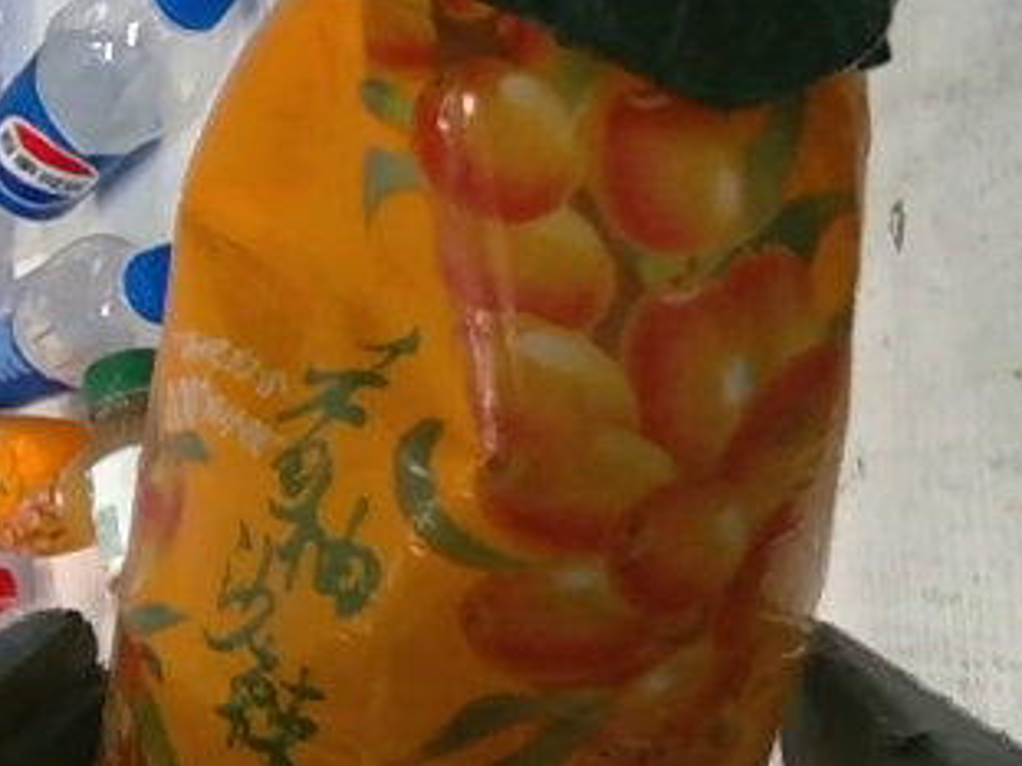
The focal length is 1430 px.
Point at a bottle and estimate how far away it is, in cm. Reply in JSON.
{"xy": [119, 70], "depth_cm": 56.5}
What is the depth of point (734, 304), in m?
0.091
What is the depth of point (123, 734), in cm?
11.6
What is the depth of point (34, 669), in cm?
12.6
